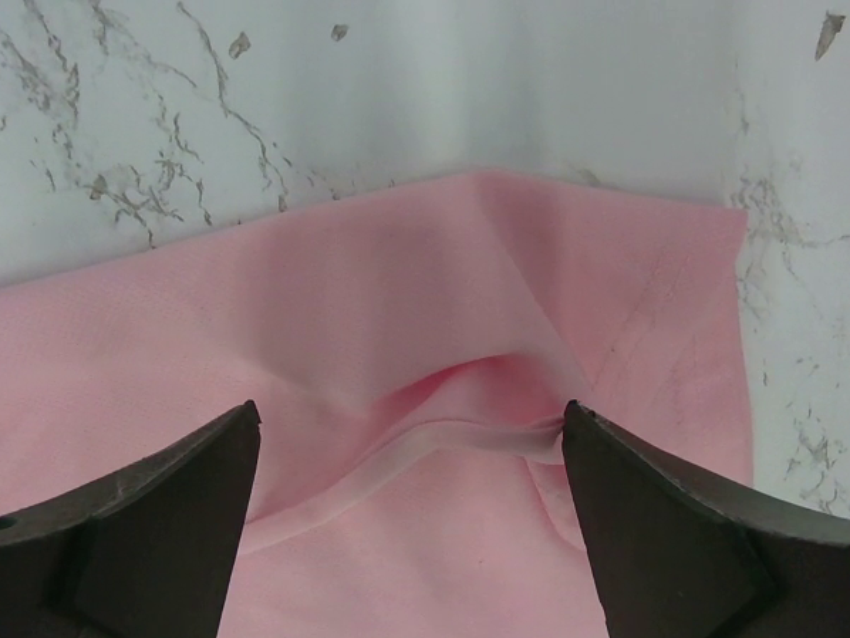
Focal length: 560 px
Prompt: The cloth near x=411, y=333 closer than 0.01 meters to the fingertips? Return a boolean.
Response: false

